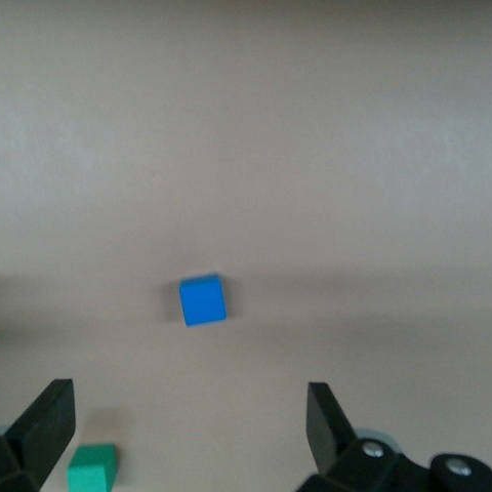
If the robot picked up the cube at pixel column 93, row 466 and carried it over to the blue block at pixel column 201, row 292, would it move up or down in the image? up
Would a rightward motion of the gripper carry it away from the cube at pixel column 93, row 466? Yep.
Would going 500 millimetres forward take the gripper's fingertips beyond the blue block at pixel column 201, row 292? Yep.
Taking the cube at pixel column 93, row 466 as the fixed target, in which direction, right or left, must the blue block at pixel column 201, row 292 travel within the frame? left
